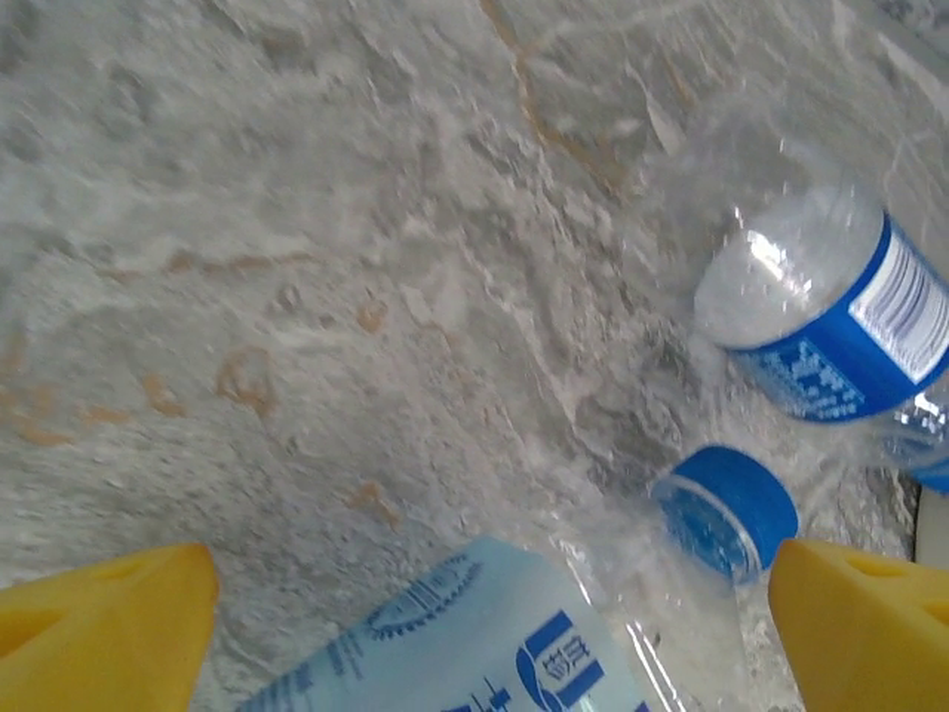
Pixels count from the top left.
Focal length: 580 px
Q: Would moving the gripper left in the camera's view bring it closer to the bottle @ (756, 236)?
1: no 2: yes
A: 1
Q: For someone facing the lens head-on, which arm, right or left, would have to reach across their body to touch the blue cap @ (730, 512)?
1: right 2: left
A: 1
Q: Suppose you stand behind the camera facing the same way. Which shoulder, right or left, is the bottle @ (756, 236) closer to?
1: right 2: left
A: 1
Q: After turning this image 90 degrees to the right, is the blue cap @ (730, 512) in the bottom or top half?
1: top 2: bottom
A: 2
